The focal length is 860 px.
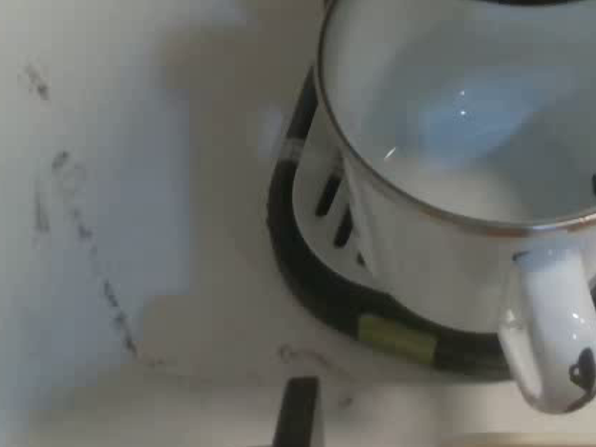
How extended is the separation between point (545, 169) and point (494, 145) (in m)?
0.017

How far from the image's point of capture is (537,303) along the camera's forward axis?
184mm

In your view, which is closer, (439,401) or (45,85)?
(439,401)

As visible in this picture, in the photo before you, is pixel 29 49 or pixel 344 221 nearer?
pixel 344 221

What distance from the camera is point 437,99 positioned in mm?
246

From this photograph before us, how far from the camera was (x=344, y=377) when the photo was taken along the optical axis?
262mm

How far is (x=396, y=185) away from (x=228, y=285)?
11.5 cm

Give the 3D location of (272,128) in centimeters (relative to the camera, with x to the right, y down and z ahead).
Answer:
(-0.9, -3.3, 30.4)

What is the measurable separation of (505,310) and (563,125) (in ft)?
0.215

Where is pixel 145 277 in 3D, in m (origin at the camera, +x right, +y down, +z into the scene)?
(-0.049, 0.017, 0.283)

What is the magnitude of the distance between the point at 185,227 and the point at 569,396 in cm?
14.7

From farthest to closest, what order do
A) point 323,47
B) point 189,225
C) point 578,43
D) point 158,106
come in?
point 158,106 → point 189,225 → point 578,43 → point 323,47

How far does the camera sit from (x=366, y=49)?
214 millimetres

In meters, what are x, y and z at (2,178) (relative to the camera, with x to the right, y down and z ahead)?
(-0.100, -0.015, 0.304)

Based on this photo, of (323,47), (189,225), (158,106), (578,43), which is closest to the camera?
(323,47)

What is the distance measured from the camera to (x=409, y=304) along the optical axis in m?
0.237

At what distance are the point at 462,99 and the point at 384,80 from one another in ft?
0.101

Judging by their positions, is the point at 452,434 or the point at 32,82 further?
the point at 32,82

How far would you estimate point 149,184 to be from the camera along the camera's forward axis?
298 millimetres

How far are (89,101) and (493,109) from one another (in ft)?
0.480

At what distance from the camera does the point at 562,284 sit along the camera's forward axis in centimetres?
18.2

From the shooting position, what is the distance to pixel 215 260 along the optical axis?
283 millimetres

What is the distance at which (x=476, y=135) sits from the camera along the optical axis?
0.841ft
